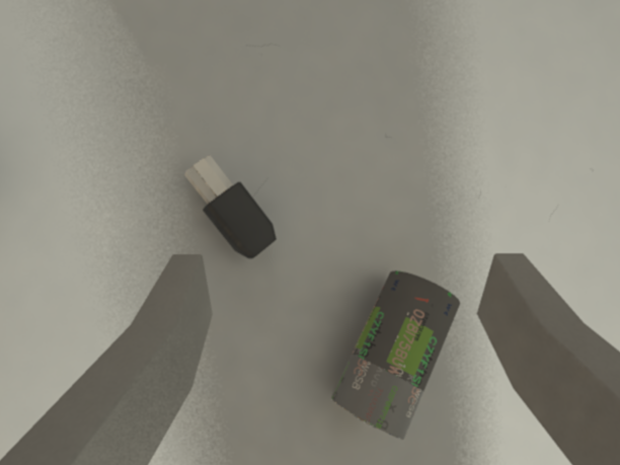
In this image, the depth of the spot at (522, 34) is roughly 0.242 m.
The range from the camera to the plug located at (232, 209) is 0.161 m.
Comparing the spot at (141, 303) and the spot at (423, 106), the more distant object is the spot at (423, 106).
